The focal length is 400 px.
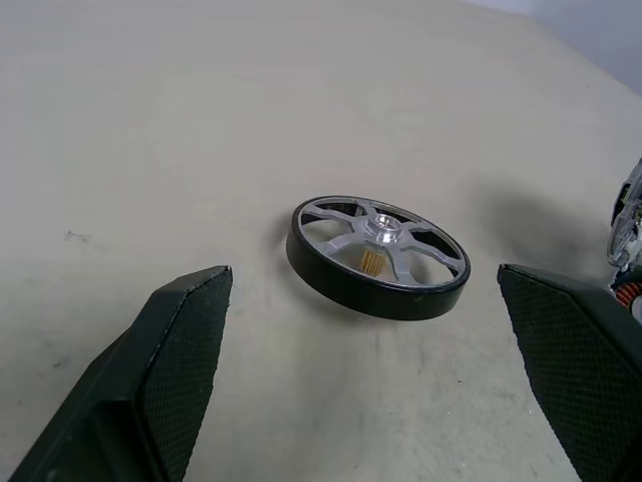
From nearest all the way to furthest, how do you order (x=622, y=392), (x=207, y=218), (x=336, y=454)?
(x=622, y=392), (x=336, y=454), (x=207, y=218)

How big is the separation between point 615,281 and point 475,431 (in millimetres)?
110

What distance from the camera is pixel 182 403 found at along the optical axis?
70mm

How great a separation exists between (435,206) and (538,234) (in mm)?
71

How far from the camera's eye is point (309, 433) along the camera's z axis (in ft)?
0.42

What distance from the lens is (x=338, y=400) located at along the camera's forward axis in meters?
0.14

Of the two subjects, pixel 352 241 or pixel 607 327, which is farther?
pixel 352 241

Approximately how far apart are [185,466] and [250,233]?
4.66 inches

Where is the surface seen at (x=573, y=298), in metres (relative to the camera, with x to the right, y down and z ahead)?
(0.046, 0.010, 0.072)

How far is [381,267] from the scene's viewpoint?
16.3cm

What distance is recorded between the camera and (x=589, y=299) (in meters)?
0.07

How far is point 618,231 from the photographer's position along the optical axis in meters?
0.18

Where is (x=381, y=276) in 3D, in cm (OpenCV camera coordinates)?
(2.5, 1.3, 16.3)

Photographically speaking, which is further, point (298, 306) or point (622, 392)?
point (298, 306)

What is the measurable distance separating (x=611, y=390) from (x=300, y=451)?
0.09 metres

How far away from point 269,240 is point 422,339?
0.08m

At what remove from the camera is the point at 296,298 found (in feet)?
0.54

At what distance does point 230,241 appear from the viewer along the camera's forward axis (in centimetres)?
17.5

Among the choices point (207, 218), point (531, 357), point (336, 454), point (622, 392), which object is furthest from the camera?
point (207, 218)

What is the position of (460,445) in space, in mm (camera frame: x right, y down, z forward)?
(51, 72, 142)

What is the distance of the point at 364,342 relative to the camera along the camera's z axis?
0.16m

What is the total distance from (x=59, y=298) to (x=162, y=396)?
3.76 inches

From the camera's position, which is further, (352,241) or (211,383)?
(352,241)
